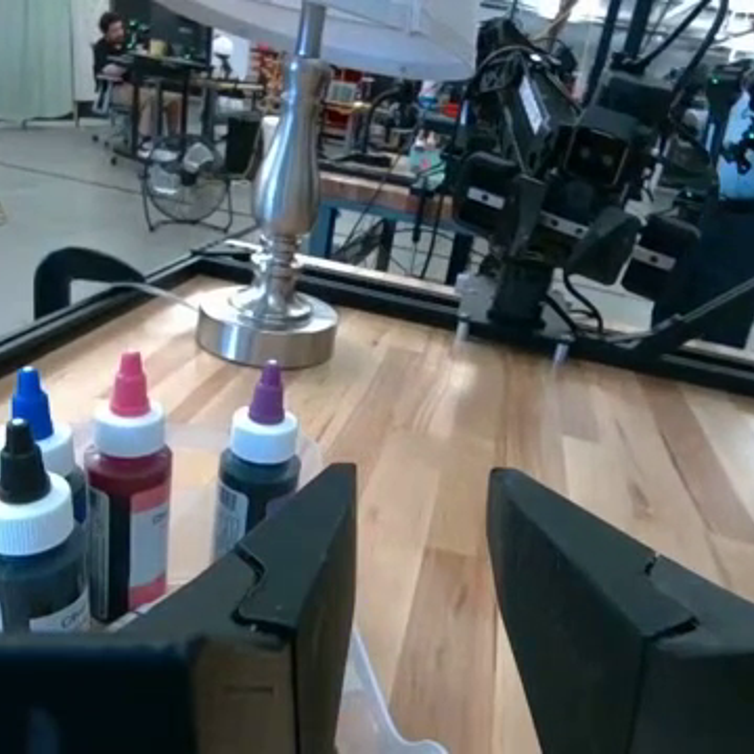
* **the purple-topped bottle at (258, 461) left-right offset:** left 5.7 cm
* **the red-capped food coloring bottle at (128, 457) L-R distance from jaws:** left 10.5 cm
